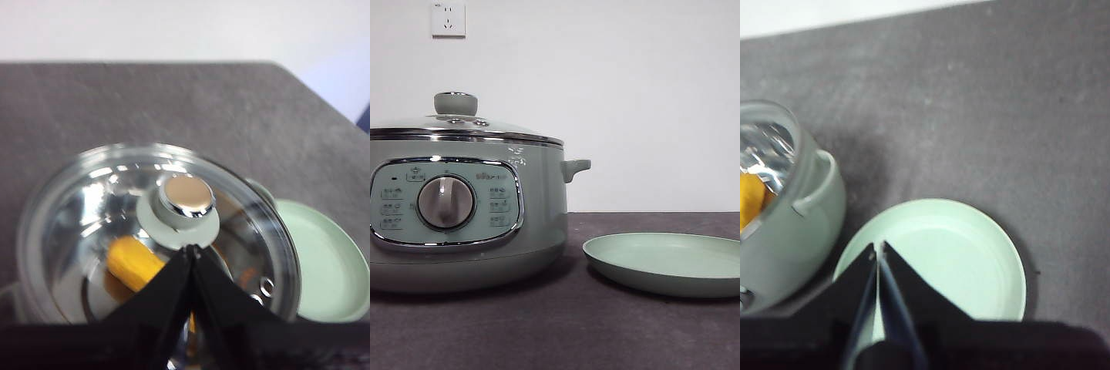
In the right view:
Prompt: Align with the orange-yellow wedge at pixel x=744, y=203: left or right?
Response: left

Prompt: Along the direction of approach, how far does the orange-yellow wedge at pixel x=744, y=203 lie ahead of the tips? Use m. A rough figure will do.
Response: 0.28 m

